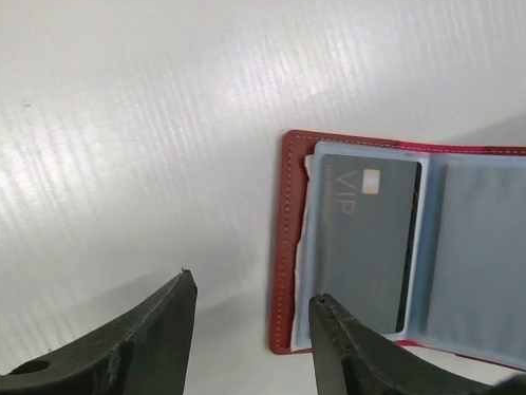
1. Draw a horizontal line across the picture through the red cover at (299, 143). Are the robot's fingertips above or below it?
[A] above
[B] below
[B]
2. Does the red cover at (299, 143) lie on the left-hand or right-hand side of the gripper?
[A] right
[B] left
[A]
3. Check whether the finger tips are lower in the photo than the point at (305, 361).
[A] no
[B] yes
[A]
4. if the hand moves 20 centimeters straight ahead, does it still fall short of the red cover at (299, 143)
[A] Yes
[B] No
[B]
